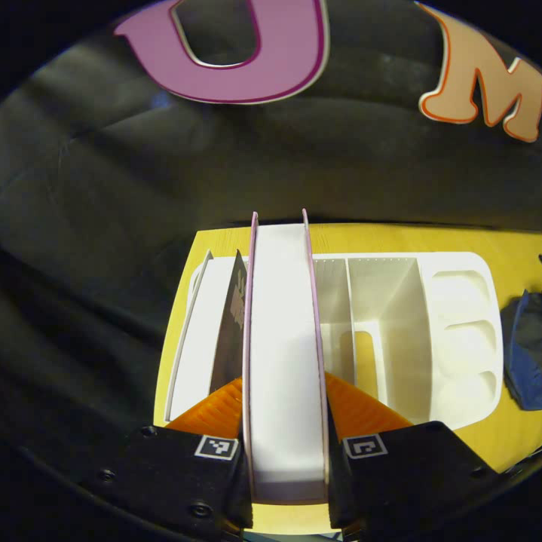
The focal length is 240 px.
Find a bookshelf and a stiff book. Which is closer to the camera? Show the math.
Bookshelf: at (454, 331), depth ≈ 22.3 cm
Stiff book: at (285, 338), depth ≈ 12.4 cm
Comparison: 12.4 < 22.3
Answer: stiff book
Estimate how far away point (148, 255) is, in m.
0.466
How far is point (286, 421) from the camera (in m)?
0.093
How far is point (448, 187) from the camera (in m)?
0.356
